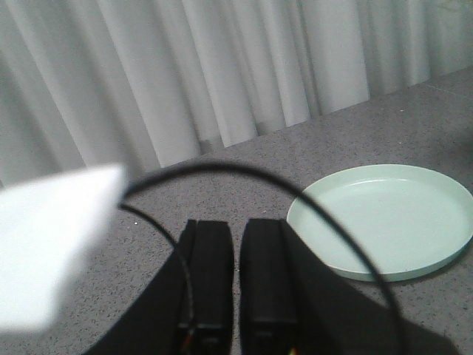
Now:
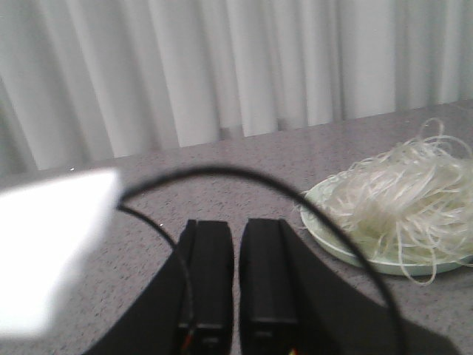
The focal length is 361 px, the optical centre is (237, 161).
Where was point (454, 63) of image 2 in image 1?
[421, 43]
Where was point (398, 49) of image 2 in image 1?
[364, 38]
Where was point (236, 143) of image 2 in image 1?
[217, 154]
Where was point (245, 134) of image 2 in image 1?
[225, 145]
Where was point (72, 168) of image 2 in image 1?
hidden
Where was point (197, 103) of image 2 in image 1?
[172, 120]
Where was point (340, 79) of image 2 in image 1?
[311, 75]
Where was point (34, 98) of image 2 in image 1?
[4, 141]
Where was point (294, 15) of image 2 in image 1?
[255, 19]
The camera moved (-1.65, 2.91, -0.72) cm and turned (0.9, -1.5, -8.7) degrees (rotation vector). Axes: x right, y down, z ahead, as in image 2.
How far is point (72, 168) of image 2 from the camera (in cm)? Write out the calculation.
Same point in image 1: hidden, so can't triangulate
Depth ~ 70.3 cm
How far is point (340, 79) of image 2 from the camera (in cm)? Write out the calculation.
Same point in image 1: (311, 75)
Lens distortion: small
Without the rotation = (311, 75) rotated by (-0.9, 1.5, 8.7) degrees = (332, 93)
Parallax in y = 93 - 79 = 14 px
Pixels from centre = 93 - 161 = -68 px
Depth = (focal length * move down - pixels from centre * move ahead) / parallax = (361 * 2.91 - (-68) * (-0.72)) / 14 = (1050.51 - 48.96) / 14 = 1001.55 / 14 = 71.5 cm
